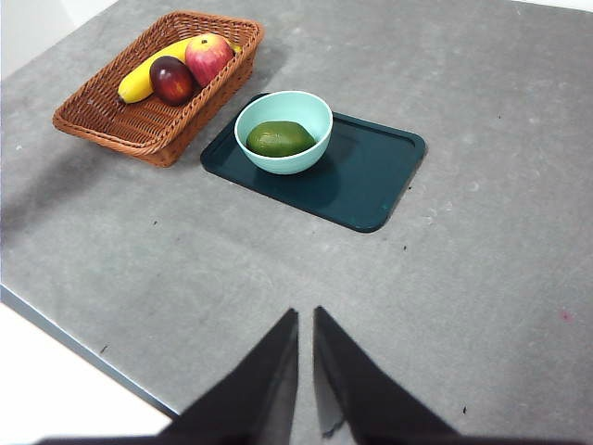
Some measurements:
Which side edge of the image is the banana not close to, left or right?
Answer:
Right
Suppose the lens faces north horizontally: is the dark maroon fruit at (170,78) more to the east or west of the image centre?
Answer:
West
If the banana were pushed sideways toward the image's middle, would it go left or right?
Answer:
Right
